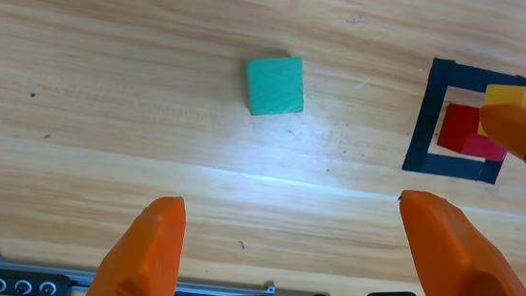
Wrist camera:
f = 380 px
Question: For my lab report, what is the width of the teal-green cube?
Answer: Best guess: 4.0 centimeters.

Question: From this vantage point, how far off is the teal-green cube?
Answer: The camera is 27.9 centimeters from the teal-green cube.

